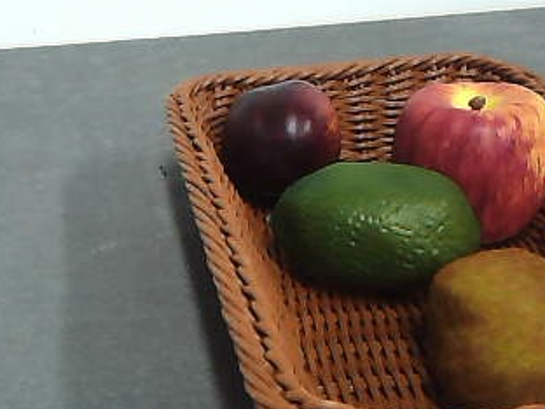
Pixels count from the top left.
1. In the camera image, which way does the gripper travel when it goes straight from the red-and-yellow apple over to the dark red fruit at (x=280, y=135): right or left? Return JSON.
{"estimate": "left"}
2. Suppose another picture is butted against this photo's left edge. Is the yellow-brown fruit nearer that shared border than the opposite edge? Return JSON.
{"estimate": "no"}
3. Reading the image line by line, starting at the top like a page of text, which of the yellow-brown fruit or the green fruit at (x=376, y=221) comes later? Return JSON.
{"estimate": "the yellow-brown fruit"}
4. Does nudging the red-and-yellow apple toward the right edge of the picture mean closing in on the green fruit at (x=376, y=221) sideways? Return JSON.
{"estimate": "no"}
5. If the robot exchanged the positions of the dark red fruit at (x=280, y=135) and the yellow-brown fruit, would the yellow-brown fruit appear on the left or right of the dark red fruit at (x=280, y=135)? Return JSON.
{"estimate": "left"}
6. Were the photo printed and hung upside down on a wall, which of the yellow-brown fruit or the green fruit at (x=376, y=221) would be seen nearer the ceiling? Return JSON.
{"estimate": "the yellow-brown fruit"}
